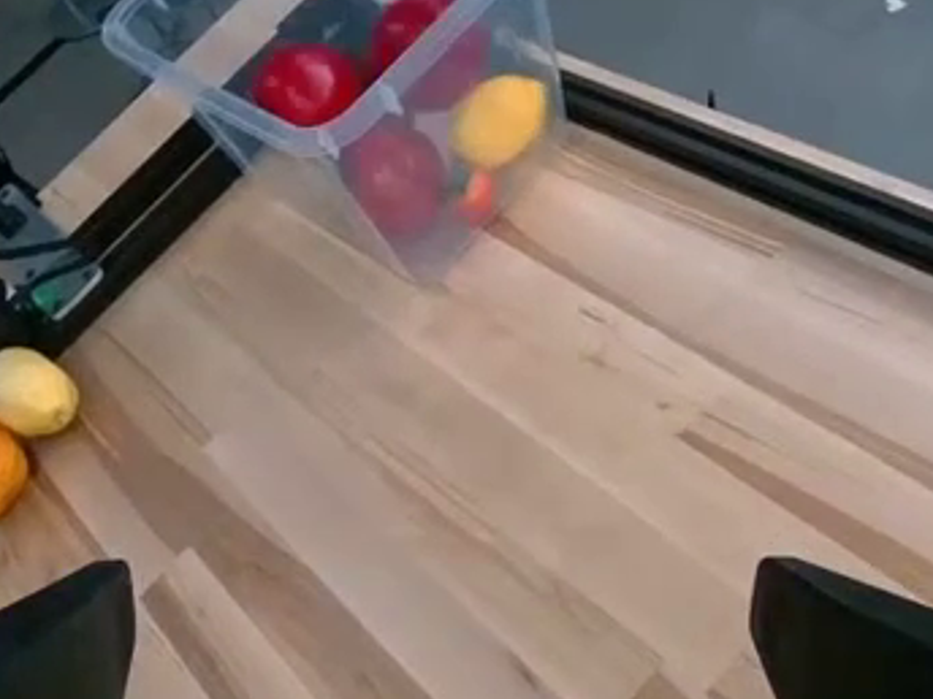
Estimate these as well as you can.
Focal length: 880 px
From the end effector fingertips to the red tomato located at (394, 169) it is 39.2 cm.
